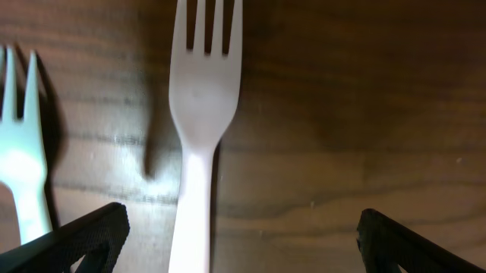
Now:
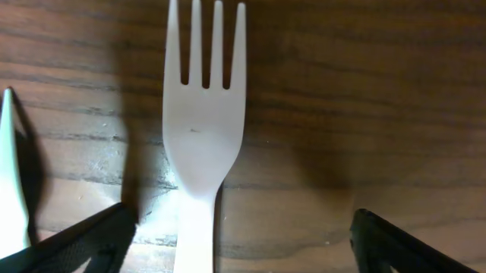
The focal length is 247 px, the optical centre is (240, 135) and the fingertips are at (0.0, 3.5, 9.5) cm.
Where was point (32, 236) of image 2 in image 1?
[47, 192]
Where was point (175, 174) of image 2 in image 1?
[179, 134]
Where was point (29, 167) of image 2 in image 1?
[49, 127]
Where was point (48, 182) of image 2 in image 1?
[65, 141]
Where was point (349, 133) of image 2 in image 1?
[332, 100]
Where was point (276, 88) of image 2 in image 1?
[268, 59]
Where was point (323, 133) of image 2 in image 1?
[308, 99]
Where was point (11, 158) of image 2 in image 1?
[35, 119]
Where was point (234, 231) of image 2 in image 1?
[229, 191]
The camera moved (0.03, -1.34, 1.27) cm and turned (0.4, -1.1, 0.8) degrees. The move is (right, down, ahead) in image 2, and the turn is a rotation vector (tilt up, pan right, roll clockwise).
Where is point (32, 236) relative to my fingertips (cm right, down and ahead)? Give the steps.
Match in image 1: (47, 192)
Lens distortion: small
With the camera's turn undone = (47, 192) rotated by (-0.4, 1.1, -0.8) degrees = (55, 196)
Disparity in y = 196 − 236 = -40 px
Pixels from centre = 196 − 135 = 61 px
Depth = (focal length × move down − pixels from centre × move ahead) ÷ disparity = (247 × (-1.34) − 61 × 1.27) ÷ (-40) = (-330.98 − 77.47) ÷ (-40) = -408.45 ÷ (-40) = 10.2 cm
Right of the camera = (x − centre x) × depth ÷ focal length = (32 − 240) × 10.2 ÷ 247 = -8.6 cm
Down from the camera = (y − centre y) × depth ÷ focal length = (236 − 135) × 10.2 ÷ 247 = 4.2 cm
Offset = (right, down, depth) − fingertips = (-8.6, 4.2, 10.2) − (0.0, 3.5, 9.5) = (-8.6, 0.7, 0.7) cm
Would closing now pinch that exact spot? no
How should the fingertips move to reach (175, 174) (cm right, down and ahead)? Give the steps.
Match in image 1: (179, 134)
Lens distortion: small
With the camera's turn undone = (179, 134) rotated by (-0.4, 1.1, -0.8) degrees = (184, 137)
Disparity in y = 137 − 174 = -37 px
Pixels from centre = 137 − 135 = 2 px
Depth = (focal length × move down − pixels from centre × move ahead) ÷ disparity = (247 × (-1.34) − 2 × 1.27) ÷ (-37) = (-330.98 − 2.54) ÷ (-37) = -333.52 ÷ (-37) = 9.0 cm
Right of the camera = (x − centre x) × depth ÷ focal length = (175 − 240) × 9.0 ÷ 247 = -2.4 cm
Down from the camera = (y − centre y) × depth ÷ focal length = (174 − 135) × 9.0 ÷ 247 = 1.4 cm
Offset = (right, down, depth) − fingertips = (-2.4, 1.4, 9.0) − (0.0, 3.5, 9.5) = (-2.4, -2.1, -0.5) cm
Would closing now pinch that exact spot? no
